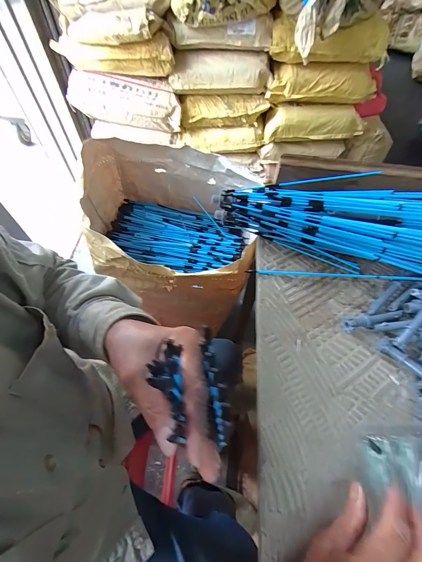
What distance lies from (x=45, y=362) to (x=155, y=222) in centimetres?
49.8

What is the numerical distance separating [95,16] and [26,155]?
1115mm

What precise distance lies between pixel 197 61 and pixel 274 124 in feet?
1.29

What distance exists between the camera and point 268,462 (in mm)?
277

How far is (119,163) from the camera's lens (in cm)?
66.9

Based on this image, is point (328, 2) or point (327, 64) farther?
point (327, 64)

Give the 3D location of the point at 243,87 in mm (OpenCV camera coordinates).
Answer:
(137, -799, 1122)

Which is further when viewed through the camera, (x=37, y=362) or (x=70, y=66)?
(x=70, y=66)

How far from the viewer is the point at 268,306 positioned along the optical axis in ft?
1.22

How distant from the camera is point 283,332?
1.152ft

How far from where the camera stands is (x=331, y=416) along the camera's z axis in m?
0.30

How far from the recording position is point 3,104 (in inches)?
57.16

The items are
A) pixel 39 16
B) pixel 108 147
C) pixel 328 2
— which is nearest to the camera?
pixel 108 147

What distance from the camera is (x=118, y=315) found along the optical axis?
0.25m

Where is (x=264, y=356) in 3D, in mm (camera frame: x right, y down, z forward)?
(68, 95, 334)

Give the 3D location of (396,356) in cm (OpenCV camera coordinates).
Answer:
(22.9, 9.4, 32.5)

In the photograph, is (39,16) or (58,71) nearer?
(39,16)

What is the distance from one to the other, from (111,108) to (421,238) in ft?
4.26

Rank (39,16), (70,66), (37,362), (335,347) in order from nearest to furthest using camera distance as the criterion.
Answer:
1. (37,362)
2. (335,347)
3. (39,16)
4. (70,66)

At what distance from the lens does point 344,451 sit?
282mm

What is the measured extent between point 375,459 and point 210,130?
1.33m

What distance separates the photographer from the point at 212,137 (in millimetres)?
1265

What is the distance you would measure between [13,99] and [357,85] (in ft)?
5.32
